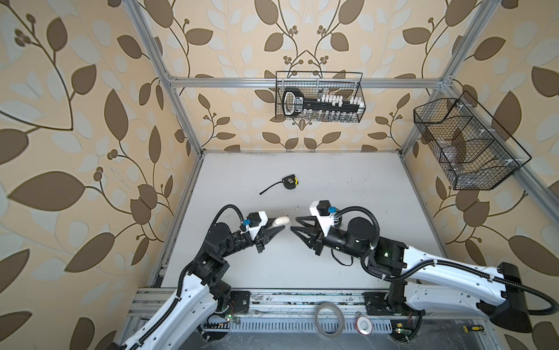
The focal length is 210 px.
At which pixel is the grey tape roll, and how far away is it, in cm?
(334, 306), 70.7 cm
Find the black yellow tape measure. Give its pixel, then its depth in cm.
(290, 182), 105.1 cm
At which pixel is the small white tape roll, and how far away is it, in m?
(362, 323), 0.707 m
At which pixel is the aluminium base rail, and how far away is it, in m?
(264, 304), 0.764 m
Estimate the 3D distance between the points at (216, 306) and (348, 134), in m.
0.978
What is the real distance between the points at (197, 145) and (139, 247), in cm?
60.3
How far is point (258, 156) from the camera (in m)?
1.216
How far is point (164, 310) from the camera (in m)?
0.477
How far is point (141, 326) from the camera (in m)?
0.711
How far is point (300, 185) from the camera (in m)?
1.078
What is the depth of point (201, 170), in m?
1.151
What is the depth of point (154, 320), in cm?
46.4
